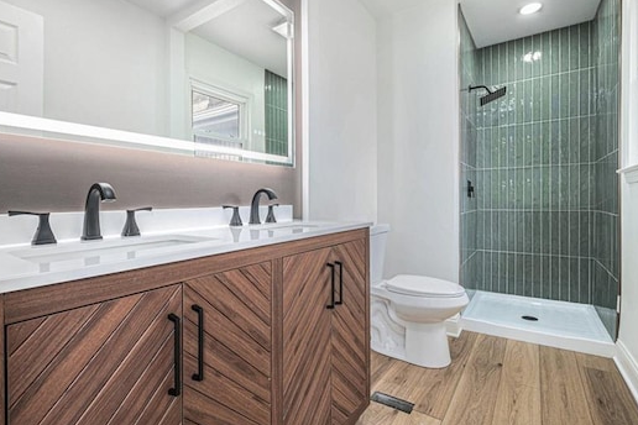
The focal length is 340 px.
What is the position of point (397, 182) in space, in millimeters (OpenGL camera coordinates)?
(641, 253, -2801)

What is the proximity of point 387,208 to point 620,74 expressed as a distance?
1.69 m

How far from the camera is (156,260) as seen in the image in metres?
0.73

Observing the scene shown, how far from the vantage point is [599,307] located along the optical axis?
2.76m

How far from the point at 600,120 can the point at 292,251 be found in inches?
116

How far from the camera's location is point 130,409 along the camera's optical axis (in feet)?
2.30

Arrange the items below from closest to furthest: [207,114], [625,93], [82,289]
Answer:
[82,289] < [207,114] < [625,93]

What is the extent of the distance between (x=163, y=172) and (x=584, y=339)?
2688 mm

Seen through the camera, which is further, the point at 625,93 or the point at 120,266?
the point at 625,93

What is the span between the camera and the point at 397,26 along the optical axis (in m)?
2.75

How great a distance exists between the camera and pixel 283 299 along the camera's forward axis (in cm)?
109

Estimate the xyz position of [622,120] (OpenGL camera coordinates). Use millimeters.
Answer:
(1821, 557, -2049)

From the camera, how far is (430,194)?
104 inches

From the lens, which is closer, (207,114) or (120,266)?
(120,266)

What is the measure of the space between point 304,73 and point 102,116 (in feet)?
3.83

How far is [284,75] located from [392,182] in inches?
51.9

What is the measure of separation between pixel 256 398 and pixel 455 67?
2515mm

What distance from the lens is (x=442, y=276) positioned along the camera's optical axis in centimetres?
261

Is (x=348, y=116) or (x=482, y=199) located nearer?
(x=348, y=116)

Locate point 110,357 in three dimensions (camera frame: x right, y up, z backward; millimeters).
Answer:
(-396, -275, -666)

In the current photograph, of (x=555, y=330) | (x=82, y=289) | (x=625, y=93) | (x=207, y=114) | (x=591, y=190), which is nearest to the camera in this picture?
(x=82, y=289)

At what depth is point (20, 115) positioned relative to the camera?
3.18ft

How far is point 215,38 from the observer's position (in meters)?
1.55
